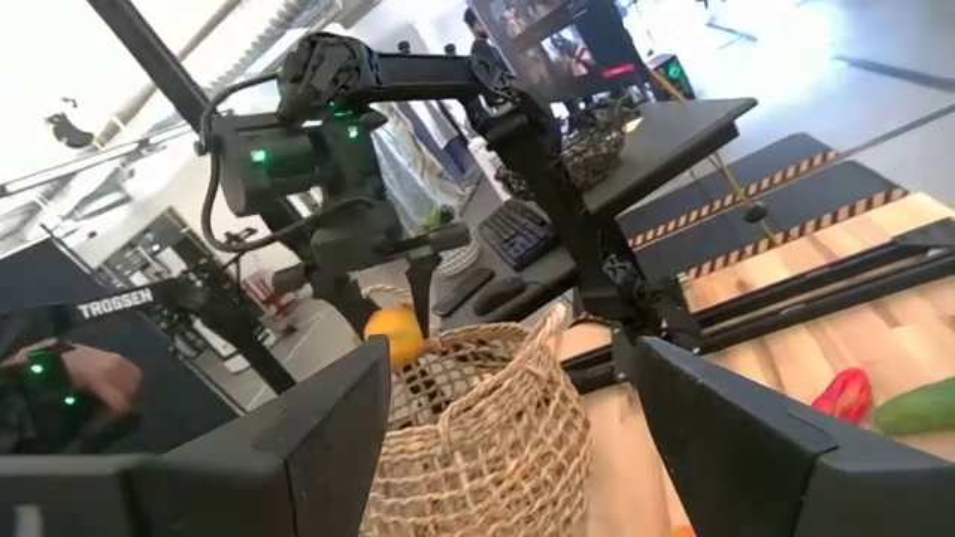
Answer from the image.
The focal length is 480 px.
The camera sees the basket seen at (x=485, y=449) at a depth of 48.5 cm.
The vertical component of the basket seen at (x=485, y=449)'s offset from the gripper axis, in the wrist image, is 28.2 cm down.
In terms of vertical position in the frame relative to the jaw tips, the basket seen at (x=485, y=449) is further down.
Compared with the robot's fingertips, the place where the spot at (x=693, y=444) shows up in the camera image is lower.
